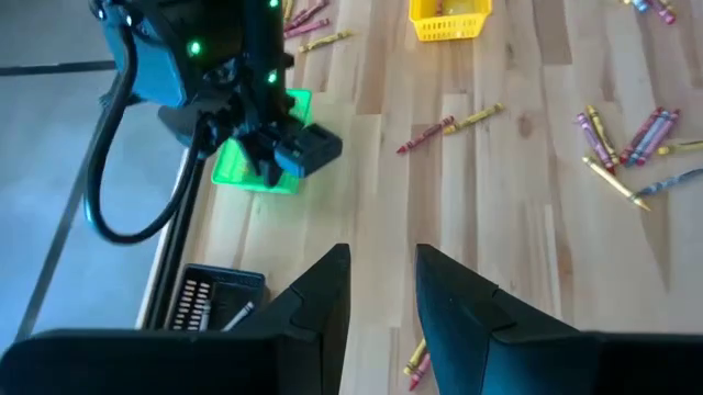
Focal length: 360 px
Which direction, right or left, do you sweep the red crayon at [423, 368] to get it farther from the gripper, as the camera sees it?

right

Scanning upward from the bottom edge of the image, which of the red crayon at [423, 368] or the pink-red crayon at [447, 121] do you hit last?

the pink-red crayon

